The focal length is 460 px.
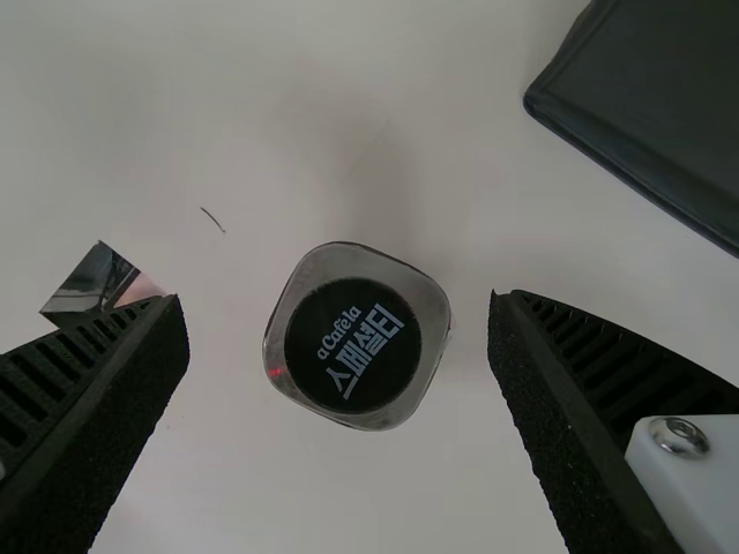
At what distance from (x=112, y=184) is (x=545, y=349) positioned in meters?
0.30

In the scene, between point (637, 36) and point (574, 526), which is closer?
point (574, 526)

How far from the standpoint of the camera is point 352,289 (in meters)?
0.13

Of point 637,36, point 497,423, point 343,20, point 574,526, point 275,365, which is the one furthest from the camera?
point 343,20

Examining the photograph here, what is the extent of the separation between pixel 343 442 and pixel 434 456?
0.06 m

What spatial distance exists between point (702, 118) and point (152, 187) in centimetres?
31.6

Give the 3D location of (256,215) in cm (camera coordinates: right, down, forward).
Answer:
(-7.4, -4.0, 29.6)

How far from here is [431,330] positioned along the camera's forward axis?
0.17 metres

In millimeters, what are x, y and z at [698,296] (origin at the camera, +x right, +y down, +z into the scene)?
(214, 13, 294)

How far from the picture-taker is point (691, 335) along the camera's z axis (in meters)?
0.29

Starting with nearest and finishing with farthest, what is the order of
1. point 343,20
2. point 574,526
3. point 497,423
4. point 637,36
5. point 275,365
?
1. point 574,526
2. point 275,365
3. point 637,36
4. point 497,423
5. point 343,20

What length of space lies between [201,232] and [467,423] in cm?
21.0

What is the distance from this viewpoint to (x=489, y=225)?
0.30 m

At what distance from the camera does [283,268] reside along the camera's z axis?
29.3 centimetres

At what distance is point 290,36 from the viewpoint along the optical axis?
306mm

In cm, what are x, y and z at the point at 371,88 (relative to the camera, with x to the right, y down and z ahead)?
(0.1, -12.6, 30.3)

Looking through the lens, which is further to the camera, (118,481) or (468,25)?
(468,25)

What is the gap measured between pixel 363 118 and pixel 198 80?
0.12 m

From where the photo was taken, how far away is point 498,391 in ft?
0.94

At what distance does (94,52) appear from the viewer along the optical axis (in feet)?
1.00

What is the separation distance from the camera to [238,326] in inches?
11.40

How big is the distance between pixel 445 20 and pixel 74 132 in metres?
0.26
